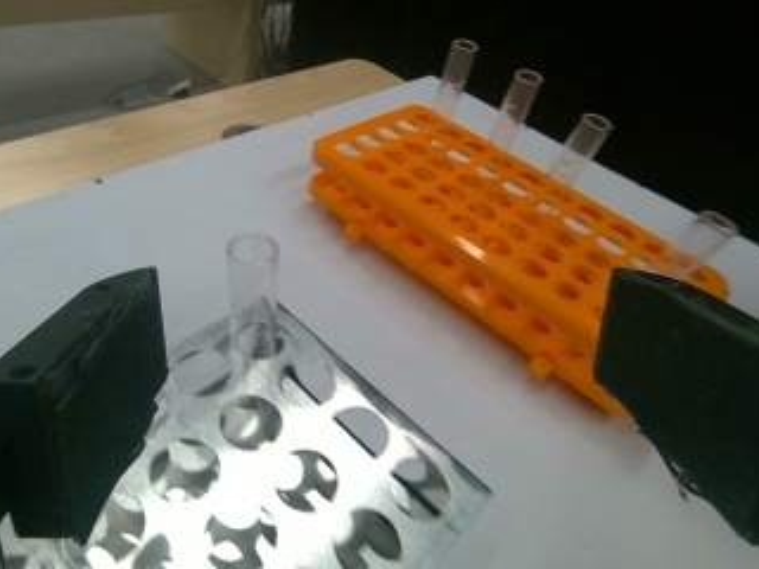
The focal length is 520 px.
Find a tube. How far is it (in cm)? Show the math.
Location: (252, 250)
Edges: (231, 296), (276, 296)
Size in pixels = 276 - 231 = 45 px
True size ≈ 1.4 cm
Distance = focal length * true size / size in pixels = 520 * 1.4 / 45 = 16.2 cm
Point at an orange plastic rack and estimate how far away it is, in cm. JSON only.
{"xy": [513, 243], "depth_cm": 28.9}
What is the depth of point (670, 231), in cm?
42.1
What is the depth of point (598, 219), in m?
0.330
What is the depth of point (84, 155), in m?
0.390
